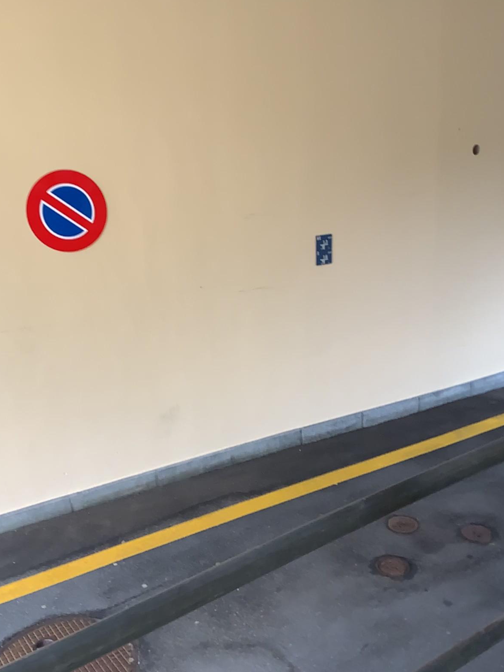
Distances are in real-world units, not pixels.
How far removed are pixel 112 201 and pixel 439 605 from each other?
120 inches

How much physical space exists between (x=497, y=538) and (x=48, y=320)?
3.09 m

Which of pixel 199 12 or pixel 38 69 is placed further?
pixel 199 12

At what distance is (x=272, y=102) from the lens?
4.72m

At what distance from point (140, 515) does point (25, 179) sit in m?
2.32

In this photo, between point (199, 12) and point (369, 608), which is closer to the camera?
point (369, 608)

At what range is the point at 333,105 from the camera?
489 cm

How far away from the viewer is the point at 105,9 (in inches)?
159

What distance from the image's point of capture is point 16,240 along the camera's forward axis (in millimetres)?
4101

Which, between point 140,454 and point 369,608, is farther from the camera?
point 140,454

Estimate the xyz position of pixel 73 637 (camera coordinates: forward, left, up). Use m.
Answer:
(0.86, 0.23, -0.39)

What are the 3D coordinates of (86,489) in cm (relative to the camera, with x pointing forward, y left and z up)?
(473, 117, -109)

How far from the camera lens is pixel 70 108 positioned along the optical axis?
4075 mm

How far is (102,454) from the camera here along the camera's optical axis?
4734 millimetres

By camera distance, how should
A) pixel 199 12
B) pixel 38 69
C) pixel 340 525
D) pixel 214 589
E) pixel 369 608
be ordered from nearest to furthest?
pixel 214 589, pixel 340 525, pixel 369 608, pixel 38 69, pixel 199 12

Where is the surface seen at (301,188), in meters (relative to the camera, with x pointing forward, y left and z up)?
(4.98, -0.36, 1.07)

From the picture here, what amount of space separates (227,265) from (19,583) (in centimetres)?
248

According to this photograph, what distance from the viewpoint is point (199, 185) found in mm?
4606

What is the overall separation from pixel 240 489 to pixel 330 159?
2.50 meters

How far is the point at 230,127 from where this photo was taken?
4.62 metres

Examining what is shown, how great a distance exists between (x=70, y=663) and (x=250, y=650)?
277 cm

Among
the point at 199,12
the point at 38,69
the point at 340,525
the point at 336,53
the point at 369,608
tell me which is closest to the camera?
the point at 340,525

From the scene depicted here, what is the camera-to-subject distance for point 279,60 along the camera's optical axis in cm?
466
